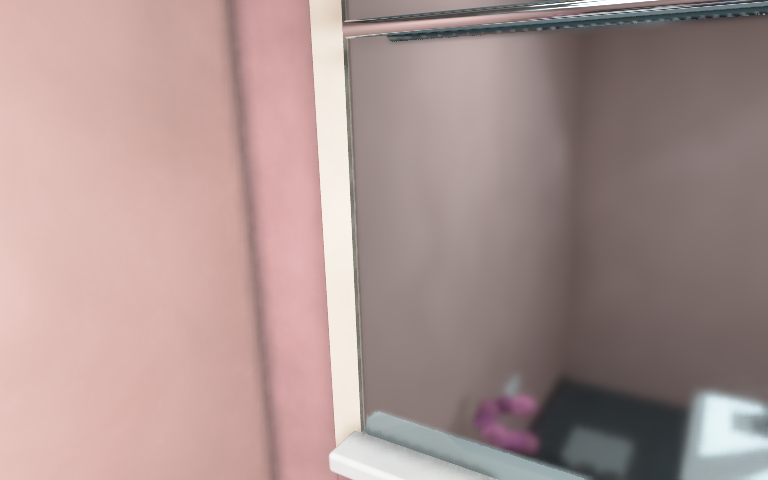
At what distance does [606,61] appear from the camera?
0.679 m

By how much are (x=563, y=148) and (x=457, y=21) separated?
208 mm

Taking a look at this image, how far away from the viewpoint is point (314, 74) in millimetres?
904

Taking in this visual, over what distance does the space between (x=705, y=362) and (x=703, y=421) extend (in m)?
0.081

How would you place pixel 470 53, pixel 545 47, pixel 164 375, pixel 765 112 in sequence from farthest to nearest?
1. pixel 164 375
2. pixel 470 53
3. pixel 545 47
4. pixel 765 112

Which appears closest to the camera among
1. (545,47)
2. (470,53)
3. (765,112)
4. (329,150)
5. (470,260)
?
(765,112)

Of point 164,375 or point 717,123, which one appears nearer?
point 717,123

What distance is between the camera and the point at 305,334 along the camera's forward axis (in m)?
1.129

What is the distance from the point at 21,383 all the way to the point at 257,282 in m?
0.462

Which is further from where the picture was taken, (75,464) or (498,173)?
(75,464)

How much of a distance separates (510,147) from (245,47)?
1.787 ft

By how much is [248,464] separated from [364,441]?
0.339 m

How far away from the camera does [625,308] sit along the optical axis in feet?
2.423

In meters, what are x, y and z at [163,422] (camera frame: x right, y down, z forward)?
(-0.390, 0.323, 1.005)

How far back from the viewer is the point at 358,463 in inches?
37.86

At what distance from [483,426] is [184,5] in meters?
0.841

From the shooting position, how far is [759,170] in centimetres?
62.6

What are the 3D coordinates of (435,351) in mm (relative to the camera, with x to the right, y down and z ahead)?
(83, 179, 913)

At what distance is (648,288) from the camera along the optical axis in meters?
0.717

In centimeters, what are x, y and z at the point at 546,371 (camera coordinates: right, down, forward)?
(23.4, 18.9, 81.9)

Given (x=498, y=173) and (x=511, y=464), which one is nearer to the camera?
(x=498, y=173)

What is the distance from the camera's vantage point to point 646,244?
27.79 inches

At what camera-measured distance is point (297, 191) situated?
104.8 cm
